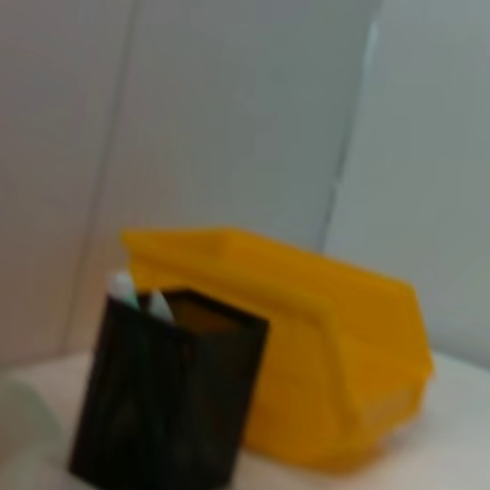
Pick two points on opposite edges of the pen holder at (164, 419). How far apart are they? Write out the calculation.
Real size: about 9.6 cm
Edges: (89, 383), (246, 422)
Size in pixels = sqrt((246 - 89)^2 + (422 - 383)^2) = 162 px
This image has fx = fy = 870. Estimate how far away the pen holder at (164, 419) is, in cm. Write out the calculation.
Distance = focal length * real size / size in pixels = 870 * 9.6 / 162 = 51.6 cm
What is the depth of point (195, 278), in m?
0.616
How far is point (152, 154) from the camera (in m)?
0.734
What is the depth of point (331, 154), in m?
1.021
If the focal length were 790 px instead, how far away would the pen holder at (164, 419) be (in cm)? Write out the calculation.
Distance = focal length * real size / size in pixels = 790 * 9.6 / 162 = 46.8 cm
